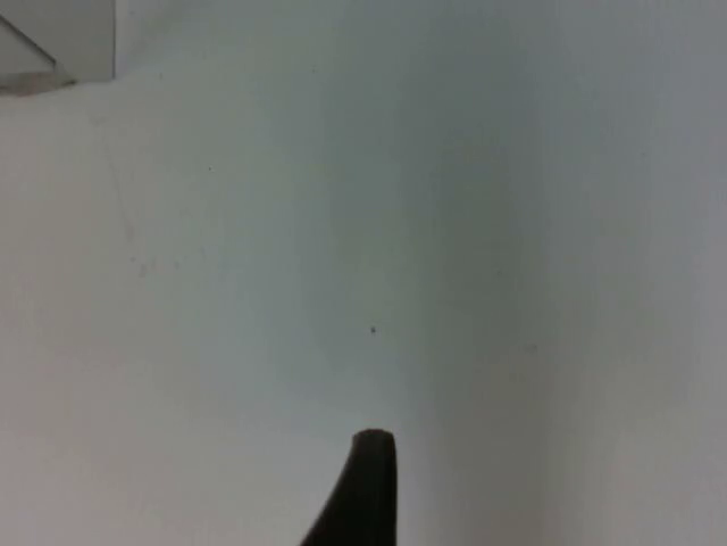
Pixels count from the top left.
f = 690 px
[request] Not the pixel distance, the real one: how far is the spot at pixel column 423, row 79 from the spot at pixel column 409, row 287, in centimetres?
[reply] ~10.1 centimetres
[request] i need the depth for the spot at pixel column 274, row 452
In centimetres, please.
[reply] ~31.9 centimetres
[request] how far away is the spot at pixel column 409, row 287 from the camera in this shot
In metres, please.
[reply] ~0.323 metres
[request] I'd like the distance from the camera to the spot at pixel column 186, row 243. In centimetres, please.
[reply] ~33.1 centimetres
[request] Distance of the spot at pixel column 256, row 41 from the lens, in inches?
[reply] ~13.4 inches
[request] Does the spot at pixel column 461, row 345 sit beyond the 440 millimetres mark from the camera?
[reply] no
